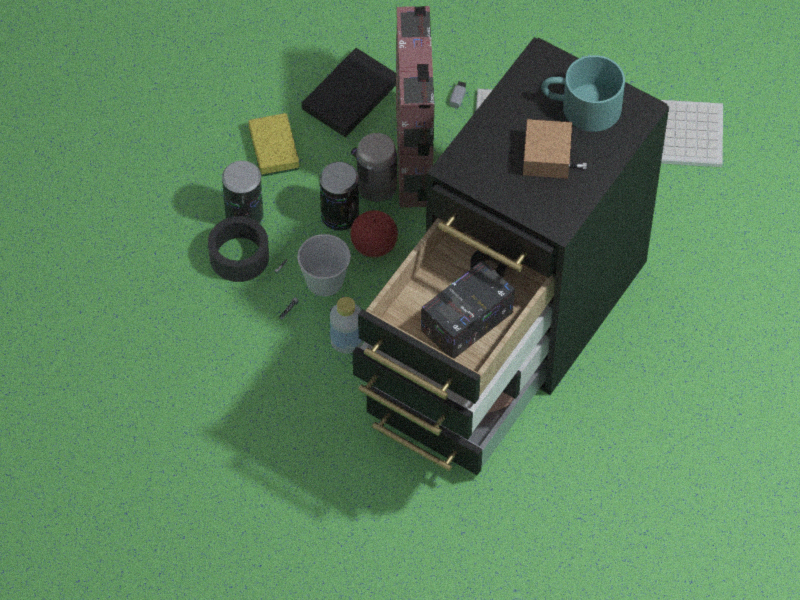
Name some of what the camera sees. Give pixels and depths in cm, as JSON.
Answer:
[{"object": "sponge", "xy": [273, 144], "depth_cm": 480.2}]

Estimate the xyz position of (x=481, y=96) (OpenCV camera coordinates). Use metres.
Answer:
(0.144, -0.359, 4.876)

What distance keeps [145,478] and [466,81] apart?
3.152 ft

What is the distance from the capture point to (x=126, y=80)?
4.91 meters

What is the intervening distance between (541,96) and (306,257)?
1.826ft

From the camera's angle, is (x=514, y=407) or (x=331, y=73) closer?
(x=514, y=407)

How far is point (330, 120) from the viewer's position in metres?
4.84

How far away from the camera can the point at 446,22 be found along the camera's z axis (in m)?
4.98

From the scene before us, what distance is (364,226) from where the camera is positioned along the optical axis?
4.66 m

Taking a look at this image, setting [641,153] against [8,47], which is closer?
[641,153]

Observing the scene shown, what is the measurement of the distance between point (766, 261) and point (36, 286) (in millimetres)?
1243

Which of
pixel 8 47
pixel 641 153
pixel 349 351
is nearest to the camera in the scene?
pixel 641 153

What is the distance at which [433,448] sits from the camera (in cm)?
449.5

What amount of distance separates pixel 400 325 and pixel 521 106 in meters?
0.39

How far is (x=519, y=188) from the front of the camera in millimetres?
4246

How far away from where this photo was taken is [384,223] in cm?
466.5

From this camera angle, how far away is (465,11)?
4993mm

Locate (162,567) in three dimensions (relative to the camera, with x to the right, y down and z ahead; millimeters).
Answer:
(-379, 427, 4403)
